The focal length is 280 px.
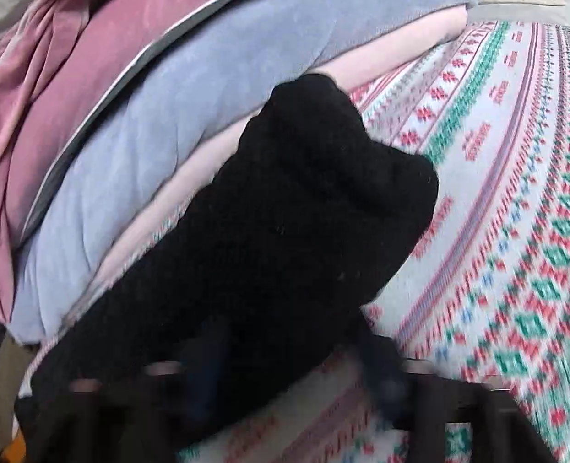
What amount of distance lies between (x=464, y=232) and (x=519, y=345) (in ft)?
0.189

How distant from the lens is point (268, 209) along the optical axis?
0.124 meters

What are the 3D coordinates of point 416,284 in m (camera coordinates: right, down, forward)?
(0.056, 0.023, 0.110)

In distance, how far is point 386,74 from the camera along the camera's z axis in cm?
22.9

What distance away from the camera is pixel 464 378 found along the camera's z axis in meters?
0.077

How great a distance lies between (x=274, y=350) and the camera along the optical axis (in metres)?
0.111

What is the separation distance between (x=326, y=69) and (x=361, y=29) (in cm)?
5.6

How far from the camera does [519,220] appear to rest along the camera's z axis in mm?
95

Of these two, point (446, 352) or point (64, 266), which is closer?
point (446, 352)

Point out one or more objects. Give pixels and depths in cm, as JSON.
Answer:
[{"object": "sleeve", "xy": [290, 212], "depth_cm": 12.2}]

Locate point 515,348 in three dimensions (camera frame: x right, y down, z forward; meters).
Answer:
(0.083, 0.042, 0.070)

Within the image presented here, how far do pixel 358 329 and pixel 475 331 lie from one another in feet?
0.153

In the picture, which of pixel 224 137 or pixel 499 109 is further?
pixel 224 137

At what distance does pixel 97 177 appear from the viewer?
0.239 meters

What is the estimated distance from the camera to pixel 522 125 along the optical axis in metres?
0.118

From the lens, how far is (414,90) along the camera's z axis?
0.632ft

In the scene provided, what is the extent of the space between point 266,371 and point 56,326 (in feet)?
1.375

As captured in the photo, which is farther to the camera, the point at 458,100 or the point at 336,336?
the point at 458,100
